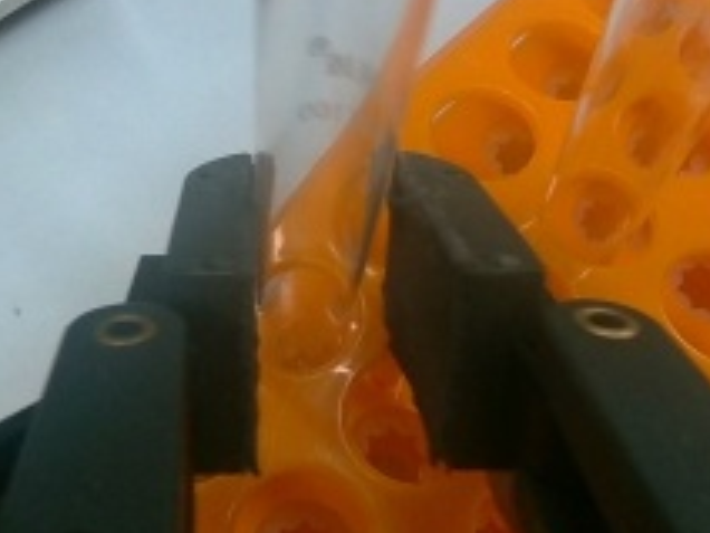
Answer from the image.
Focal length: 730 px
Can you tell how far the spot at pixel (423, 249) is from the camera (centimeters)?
8.2
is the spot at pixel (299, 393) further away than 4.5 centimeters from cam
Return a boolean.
true
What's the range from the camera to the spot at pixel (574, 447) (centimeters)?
6.5
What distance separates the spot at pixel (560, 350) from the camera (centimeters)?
7.0
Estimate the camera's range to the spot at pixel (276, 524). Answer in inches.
3.9
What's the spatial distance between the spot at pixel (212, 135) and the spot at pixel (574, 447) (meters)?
0.137
